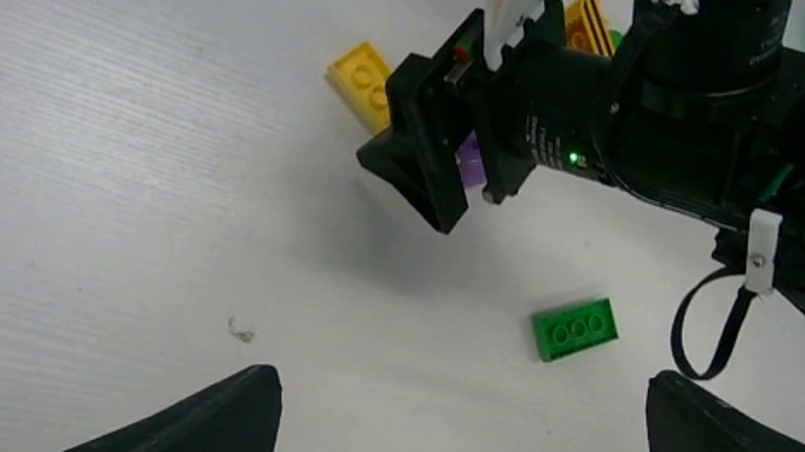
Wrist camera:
> To set a cup at the far left of the pair in the image, next to which object should it go, the yellow lego at pixel <358, 75> or the green brick at pixel <572, 330>?
The yellow lego.
> A person facing the same way as the camera: which side of the green brick at pixel <572, 330> is the yellow lego at pixel <358, 75> on for them, left or right?
Left.
